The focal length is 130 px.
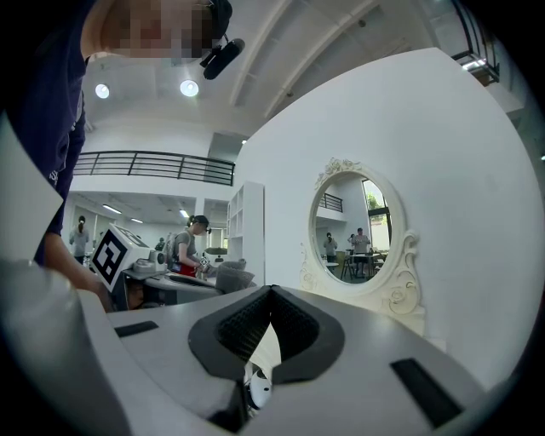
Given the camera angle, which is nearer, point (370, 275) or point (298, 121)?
point (370, 275)

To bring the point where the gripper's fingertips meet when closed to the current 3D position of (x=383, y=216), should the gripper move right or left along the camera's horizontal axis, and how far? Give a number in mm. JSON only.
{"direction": "right", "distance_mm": 471}

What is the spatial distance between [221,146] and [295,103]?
3677 millimetres

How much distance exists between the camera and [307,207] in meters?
0.82

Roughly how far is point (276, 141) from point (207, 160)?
2.92 m

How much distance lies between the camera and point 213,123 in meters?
3.57

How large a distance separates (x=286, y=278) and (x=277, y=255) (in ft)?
0.77

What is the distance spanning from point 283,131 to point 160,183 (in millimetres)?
3274

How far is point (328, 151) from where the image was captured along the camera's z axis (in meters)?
0.71

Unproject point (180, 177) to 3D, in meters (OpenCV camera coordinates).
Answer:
(-2.467, -1.156, 2.865)

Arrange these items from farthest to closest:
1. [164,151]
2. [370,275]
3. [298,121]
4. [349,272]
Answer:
[164,151] → [298,121] → [349,272] → [370,275]

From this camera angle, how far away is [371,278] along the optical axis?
0.45 meters

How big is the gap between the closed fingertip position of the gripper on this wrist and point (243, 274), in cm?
6.0

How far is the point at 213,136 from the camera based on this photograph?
146.62 inches

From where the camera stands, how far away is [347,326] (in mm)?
48

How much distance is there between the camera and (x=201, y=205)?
9.836 feet

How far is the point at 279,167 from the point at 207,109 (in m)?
4.59

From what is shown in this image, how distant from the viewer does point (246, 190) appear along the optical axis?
1472 millimetres

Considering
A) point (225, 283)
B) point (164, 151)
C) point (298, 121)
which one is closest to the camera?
point (225, 283)

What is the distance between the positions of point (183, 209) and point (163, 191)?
1150 mm

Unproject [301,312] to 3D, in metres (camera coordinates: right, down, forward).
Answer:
(0.017, 0.057, 0.070)

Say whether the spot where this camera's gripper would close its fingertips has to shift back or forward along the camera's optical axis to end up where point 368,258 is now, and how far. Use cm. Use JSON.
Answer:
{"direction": "forward", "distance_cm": 38.6}

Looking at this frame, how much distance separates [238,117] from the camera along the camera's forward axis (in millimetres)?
3915

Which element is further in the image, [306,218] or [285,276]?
[285,276]

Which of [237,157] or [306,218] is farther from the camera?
[237,157]

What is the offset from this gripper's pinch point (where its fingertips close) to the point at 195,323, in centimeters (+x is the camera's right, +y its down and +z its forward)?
(-3.1, -0.3, -5.9)

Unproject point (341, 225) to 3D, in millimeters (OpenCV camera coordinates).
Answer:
(366, 22, 648)
